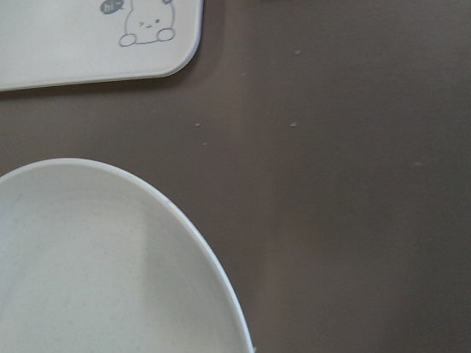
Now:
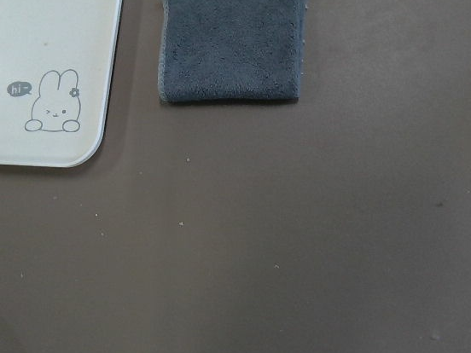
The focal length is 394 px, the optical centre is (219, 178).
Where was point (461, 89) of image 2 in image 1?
out of view
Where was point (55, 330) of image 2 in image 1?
[237, 234]
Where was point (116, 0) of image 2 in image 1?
out of view
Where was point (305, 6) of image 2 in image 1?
out of view
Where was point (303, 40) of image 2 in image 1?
out of view
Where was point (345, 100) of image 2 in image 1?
out of view
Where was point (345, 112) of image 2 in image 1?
out of view
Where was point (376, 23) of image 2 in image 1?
out of view
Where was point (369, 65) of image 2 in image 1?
out of view
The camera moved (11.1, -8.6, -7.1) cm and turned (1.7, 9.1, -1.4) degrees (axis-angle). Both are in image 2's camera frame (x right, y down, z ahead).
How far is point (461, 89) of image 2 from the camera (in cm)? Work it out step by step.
Match in image 1: out of view, so can't triangulate
Depth: about 30.5 cm
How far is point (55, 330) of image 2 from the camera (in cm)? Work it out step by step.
Match in image 1: (237, 234)
Lens distortion: small
Without the rotation = (237, 234) rotated by (-1.7, -9.1, 1.4) degrees = (173, 246)
Disparity in x = 173 - 55 = 118 px
Pixels from centre = 173 - 219 = -46 px
Depth = (focal length * move right - pixels from centre * move ahead) / disparity = (394 * 11.1 - (-46) * (-7.1)) / 118 = (4373.4 - 326.6) / 118 = 4046.8 / 118 = 34.3 cm
